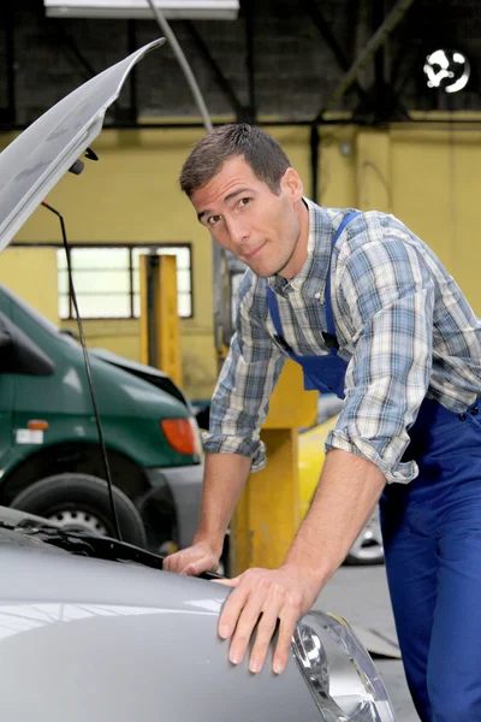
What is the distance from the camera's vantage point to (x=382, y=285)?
5.71ft

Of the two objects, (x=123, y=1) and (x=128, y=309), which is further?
(x=128, y=309)

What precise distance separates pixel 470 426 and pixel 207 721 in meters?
0.95

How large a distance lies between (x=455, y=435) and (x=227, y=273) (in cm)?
281

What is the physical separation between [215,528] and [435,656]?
55 cm

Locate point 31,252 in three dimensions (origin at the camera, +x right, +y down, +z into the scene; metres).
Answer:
(-2.06, -1.08, 9.48)

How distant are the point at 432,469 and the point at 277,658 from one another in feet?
2.49

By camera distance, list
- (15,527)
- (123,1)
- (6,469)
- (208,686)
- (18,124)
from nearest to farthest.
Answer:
1. (208,686)
2. (15,527)
3. (6,469)
4. (123,1)
5. (18,124)

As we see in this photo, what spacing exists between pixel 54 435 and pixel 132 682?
3851 millimetres

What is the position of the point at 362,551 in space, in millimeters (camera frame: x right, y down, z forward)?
(784, 1224, 6152)

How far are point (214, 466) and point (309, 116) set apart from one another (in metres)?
12.1

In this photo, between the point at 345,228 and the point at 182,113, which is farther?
the point at 182,113

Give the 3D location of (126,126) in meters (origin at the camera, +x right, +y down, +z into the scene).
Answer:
(-1.58, -3.26, 13.35)

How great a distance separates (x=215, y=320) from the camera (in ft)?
16.9

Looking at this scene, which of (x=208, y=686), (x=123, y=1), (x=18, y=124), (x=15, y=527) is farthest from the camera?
(x=18, y=124)

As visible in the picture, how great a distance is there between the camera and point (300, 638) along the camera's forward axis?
1.41 meters

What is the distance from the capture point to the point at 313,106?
13.7 metres

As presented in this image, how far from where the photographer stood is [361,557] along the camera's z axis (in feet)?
20.1

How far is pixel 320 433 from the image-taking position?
7043 millimetres

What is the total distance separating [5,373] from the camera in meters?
4.94

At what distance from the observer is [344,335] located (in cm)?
199

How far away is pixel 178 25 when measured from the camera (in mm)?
13469

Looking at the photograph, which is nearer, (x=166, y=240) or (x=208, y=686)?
(x=208, y=686)
